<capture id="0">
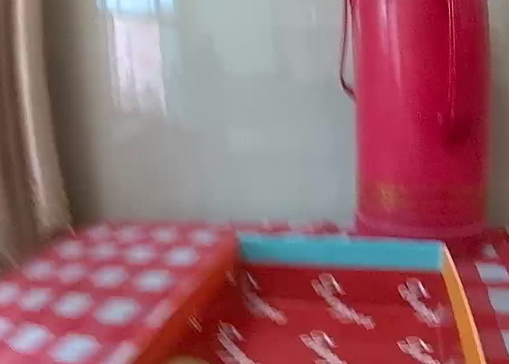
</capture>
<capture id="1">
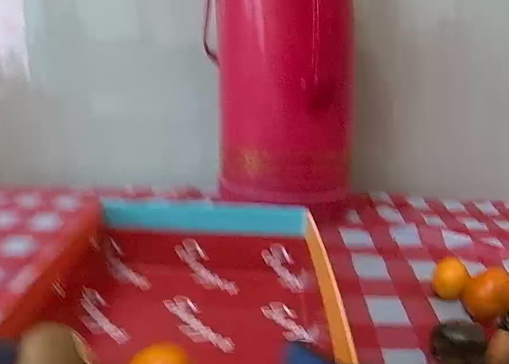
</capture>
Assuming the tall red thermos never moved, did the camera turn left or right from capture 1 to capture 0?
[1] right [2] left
2

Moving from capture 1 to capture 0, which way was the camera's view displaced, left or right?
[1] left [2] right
1

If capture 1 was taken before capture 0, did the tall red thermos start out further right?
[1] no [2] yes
1

